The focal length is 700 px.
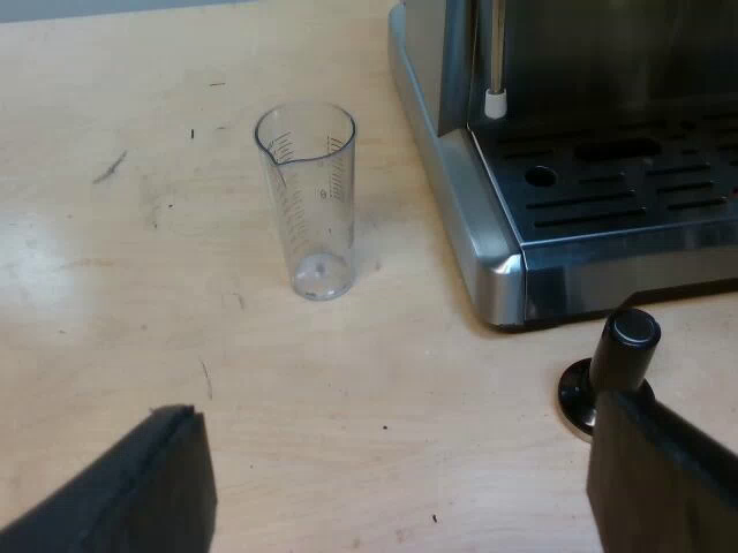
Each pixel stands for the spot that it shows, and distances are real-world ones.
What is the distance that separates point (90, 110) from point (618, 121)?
0.404 m

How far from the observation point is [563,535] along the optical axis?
33.5cm

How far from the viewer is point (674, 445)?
0.093 metres

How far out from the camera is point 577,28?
415 millimetres

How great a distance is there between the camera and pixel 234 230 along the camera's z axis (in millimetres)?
474

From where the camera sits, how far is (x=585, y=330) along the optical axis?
417 millimetres

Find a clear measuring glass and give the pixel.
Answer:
(307, 198)

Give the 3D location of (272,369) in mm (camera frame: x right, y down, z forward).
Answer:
(-60, 43, 399)

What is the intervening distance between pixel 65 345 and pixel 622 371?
30.9cm

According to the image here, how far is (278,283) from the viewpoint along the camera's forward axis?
1.451 ft

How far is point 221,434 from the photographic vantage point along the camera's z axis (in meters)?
0.372

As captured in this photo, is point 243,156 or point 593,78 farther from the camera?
point 243,156

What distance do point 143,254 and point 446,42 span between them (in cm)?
23.4

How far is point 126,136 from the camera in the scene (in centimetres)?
54.4

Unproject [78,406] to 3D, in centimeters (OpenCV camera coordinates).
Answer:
(-16.3, 6.1, 38.4)

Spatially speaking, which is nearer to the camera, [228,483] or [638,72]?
[228,483]

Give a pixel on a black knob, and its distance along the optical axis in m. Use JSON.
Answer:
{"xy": [611, 369], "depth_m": 0.339}

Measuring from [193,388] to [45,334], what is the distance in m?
0.101

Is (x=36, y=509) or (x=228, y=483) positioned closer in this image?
(x=36, y=509)
